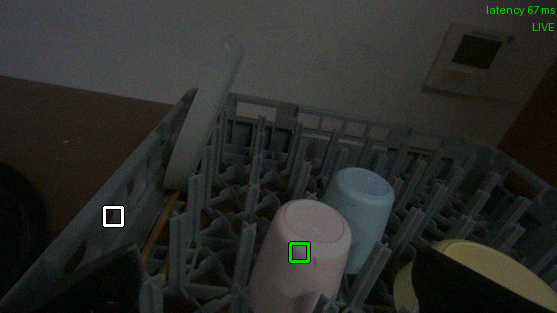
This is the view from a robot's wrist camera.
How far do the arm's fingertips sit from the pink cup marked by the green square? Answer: Roughly 3.7 inches.
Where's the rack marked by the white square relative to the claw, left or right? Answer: Left.
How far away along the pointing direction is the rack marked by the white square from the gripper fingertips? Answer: Roughly 4.3 inches.
